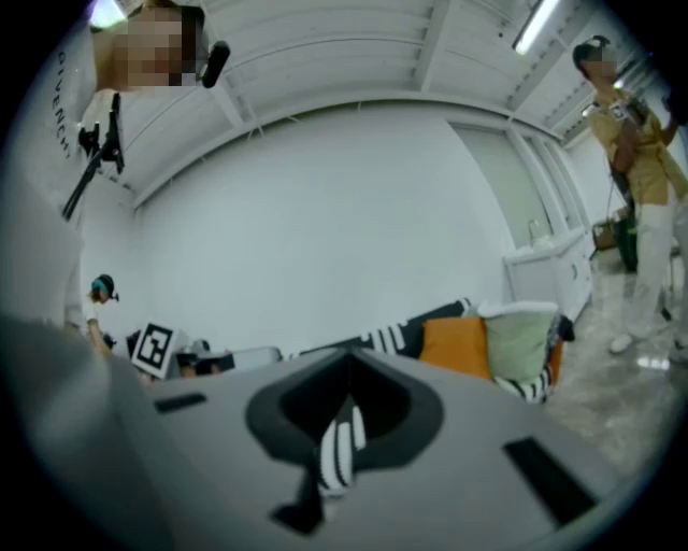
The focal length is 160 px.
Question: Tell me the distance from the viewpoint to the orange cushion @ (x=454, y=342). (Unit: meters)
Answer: 0.630

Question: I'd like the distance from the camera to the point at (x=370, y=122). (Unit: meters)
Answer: 1.225

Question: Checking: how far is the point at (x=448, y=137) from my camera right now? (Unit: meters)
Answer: 1.186

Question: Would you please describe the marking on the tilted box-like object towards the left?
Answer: It has a black-and-white square marker pattern, similar to a simple QR code.

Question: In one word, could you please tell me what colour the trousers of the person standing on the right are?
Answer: White

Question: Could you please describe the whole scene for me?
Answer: This is a wide, fisheye view of a bright room with white walls, a white ceiling and a shiny floor, seen over a grey and black device in the foreground. Cushions and black-and-white fabric are in front of the far wall, with a white cabinet to the right. One person stands close by on the left, another stands on the right, and a third is further back on the left.

